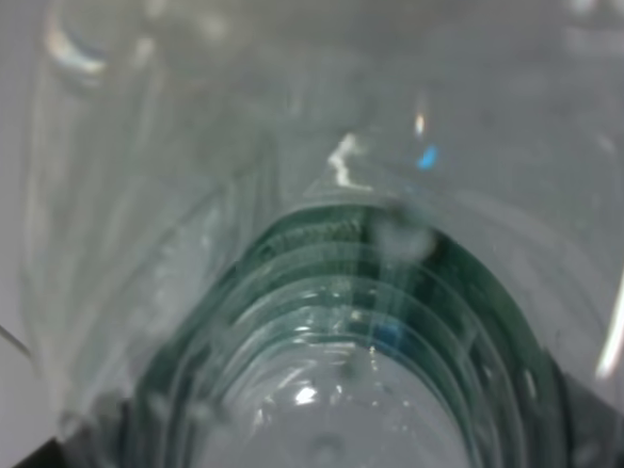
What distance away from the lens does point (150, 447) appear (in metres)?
0.095

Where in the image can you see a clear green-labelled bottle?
[353, 377]

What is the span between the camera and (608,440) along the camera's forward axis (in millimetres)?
83

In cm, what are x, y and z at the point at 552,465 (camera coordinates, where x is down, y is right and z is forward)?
(3.3, 3.4, 9.2)

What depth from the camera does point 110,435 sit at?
0.282 ft

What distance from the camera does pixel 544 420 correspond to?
9.3cm

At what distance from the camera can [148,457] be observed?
0.308ft

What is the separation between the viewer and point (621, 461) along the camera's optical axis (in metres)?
0.079

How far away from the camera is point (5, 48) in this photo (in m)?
0.238

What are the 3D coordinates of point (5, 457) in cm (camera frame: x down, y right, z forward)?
(10.7, -14.6, 31.2)

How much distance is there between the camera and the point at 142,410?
0.093 meters
